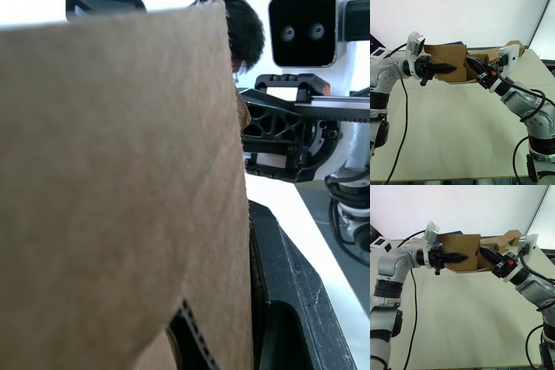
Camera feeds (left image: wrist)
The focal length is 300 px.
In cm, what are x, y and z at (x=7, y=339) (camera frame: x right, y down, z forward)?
(-1.9, 1.7, 3.4)

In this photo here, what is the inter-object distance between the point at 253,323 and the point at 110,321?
33 mm

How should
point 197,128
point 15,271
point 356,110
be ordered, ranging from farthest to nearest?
1. point 356,110
2. point 197,128
3. point 15,271

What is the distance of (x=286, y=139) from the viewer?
16.3cm

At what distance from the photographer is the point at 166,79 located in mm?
51

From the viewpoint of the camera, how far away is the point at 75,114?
0.126 feet

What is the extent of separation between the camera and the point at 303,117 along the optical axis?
0.154 metres

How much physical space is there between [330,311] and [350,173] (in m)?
0.246

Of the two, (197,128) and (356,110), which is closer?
(197,128)

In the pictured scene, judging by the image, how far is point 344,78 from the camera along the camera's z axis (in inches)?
6.47

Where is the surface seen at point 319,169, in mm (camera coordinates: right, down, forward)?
(82, -9, 179)

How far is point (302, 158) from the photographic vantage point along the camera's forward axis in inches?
6.71

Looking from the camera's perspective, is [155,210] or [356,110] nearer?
[155,210]

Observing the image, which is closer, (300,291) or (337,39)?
(300,291)

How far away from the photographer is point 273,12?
162mm

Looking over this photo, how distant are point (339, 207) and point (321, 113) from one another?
0.214 m

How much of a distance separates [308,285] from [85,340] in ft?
0.144

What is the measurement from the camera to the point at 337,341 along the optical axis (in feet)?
0.176

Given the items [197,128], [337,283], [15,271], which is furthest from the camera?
[337,283]

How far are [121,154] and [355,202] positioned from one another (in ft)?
1.042

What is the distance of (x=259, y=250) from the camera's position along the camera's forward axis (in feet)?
0.214

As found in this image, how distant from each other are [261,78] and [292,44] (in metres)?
0.027

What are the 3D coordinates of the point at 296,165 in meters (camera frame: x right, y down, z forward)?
(0.064, -0.011, 0.169)
